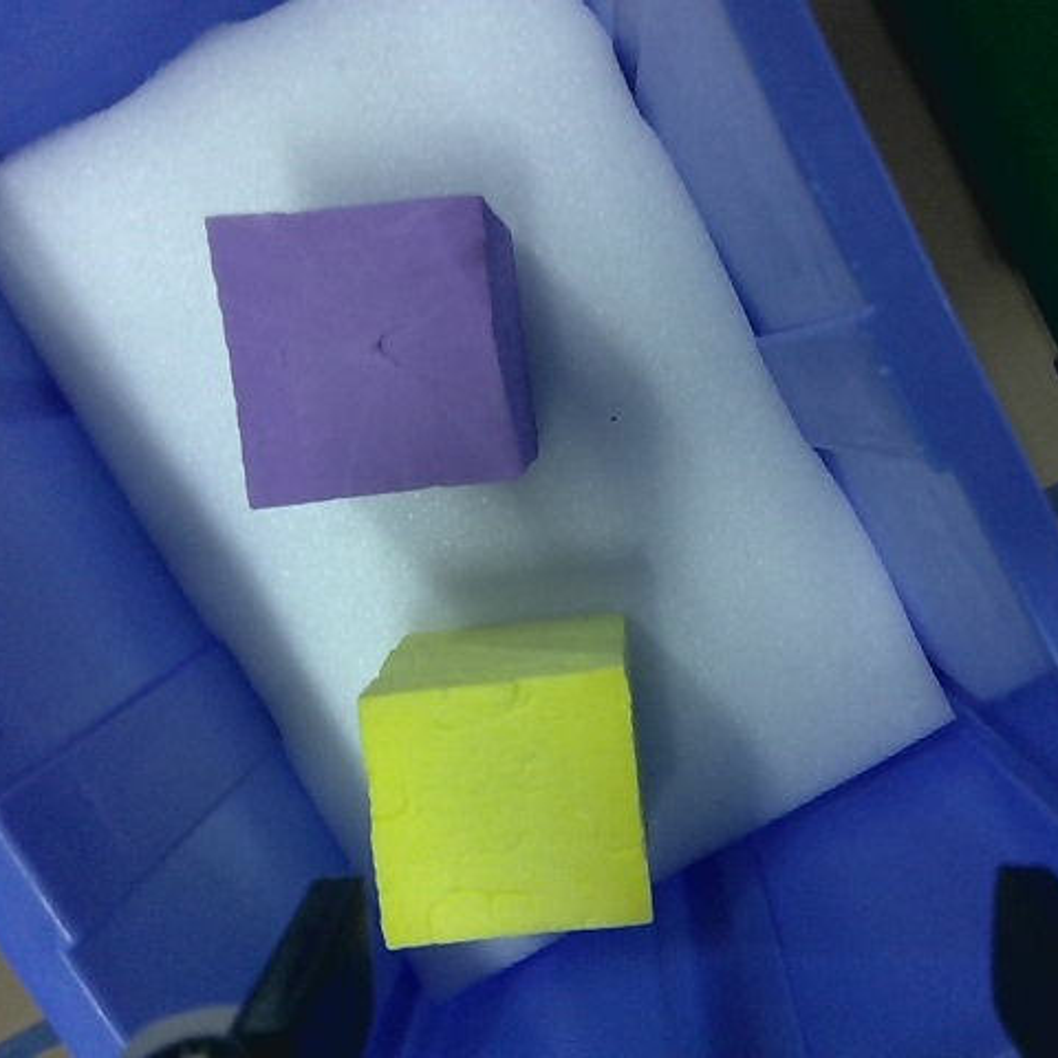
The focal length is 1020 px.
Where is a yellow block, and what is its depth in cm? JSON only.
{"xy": [505, 781], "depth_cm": 22.3}
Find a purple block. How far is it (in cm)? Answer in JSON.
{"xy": [371, 351], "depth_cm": 20.9}
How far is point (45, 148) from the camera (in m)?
0.264
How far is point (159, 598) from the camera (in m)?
0.267
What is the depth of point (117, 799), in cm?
21.3
